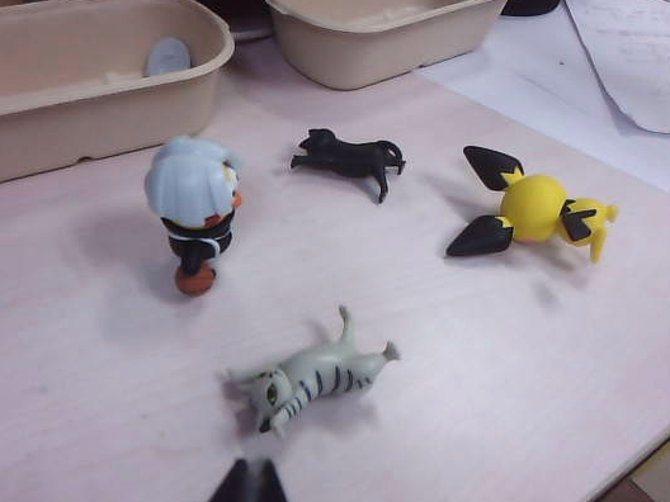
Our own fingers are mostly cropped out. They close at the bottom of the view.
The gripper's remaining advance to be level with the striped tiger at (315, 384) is 8.7 cm.
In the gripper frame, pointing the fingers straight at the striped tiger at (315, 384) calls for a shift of 0.9 cm right and 5.8 cm down.
